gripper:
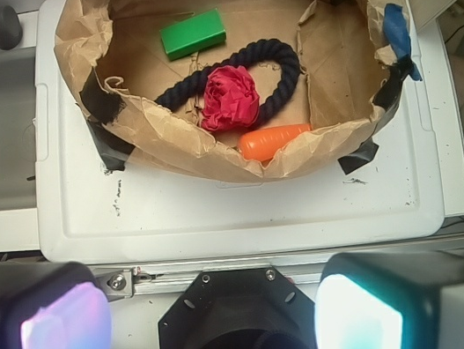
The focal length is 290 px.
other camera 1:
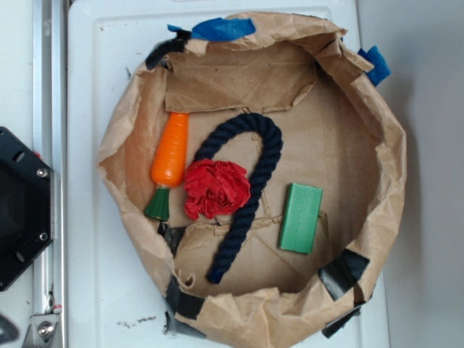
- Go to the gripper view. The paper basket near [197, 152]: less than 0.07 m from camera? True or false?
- False
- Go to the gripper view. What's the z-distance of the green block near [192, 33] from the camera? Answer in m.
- About 0.278 m
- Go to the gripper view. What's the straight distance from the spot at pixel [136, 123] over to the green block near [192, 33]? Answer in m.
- About 0.161 m
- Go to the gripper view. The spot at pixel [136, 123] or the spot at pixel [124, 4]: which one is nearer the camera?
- The spot at pixel [136, 123]
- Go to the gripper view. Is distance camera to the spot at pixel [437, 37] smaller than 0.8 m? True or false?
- True
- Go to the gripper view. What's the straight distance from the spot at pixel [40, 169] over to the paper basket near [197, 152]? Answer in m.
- About 0.210 m
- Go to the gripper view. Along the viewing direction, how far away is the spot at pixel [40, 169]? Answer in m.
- About 0.272 m
